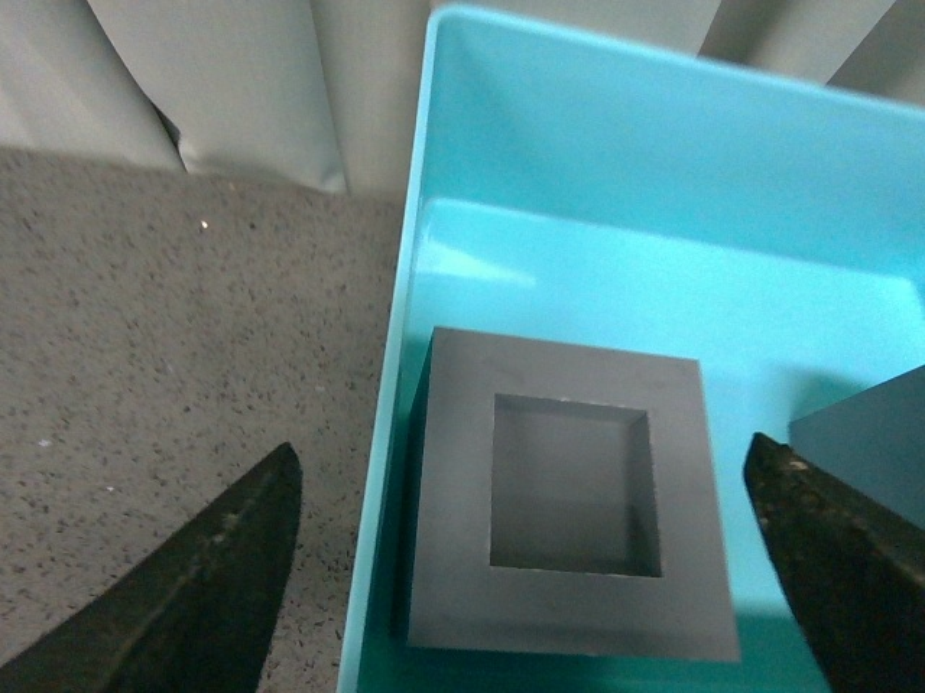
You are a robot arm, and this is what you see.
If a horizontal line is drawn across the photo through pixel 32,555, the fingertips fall above it.
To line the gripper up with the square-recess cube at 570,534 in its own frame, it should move 21 millimeters to the right and 60 millimeters down.
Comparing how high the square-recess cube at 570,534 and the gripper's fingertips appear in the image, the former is lower.
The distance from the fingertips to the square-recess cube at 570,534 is 75 millimeters.
